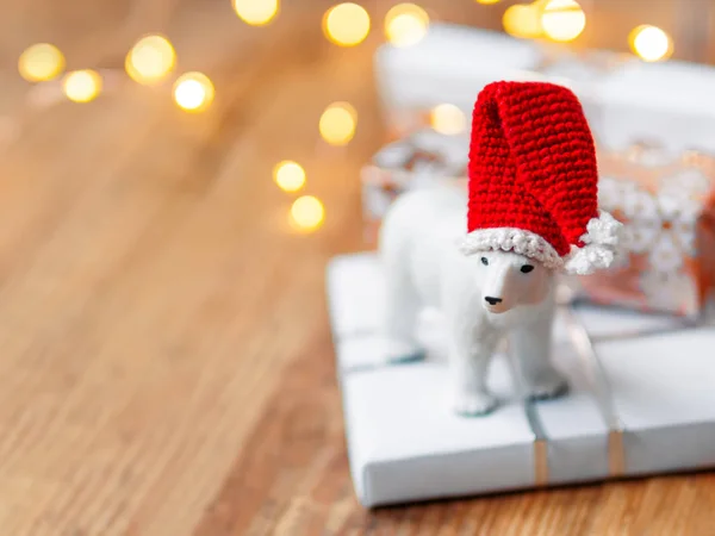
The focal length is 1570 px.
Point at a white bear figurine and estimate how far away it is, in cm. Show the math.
Location: (465, 298)
Edges: (393, 205), (541, 396)
Size in pixels = √((541 - 393)² + (396 - 205)²) = 242 px
Real size ≈ 8.4 cm
Distance from the camera = focal length · real size / size in pixels = 1570 · 8.4 / 242 = 54.5 cm
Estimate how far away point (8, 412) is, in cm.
59.9
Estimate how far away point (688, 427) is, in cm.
53.4
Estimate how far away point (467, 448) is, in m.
0.535
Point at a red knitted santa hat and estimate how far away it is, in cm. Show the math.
Location: (538, 180)
Edges: (504, 82), (566, 270)
Size in pixels = √((566 - 504)² + (270 - 82)²) = 198 px
Real size ≈ 6.2 cm
Distance from the camera = focal length · real size / size in pixels = 1570 · 6.2 / 198 = 49.2 cm
